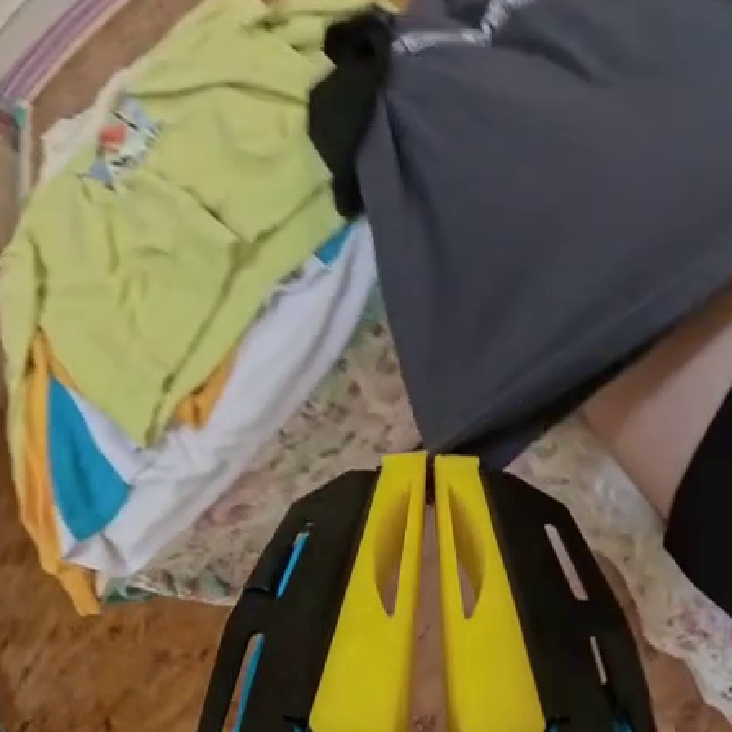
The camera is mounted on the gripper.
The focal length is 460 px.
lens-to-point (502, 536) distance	3.4 in
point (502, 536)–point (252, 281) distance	15.3 in
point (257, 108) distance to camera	18.9 in
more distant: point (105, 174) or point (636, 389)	point (105, 174)
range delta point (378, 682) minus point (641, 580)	-9.3 in
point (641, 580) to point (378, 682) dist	13.5 in
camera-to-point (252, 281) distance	17.0 in
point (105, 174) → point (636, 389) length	27.2 in
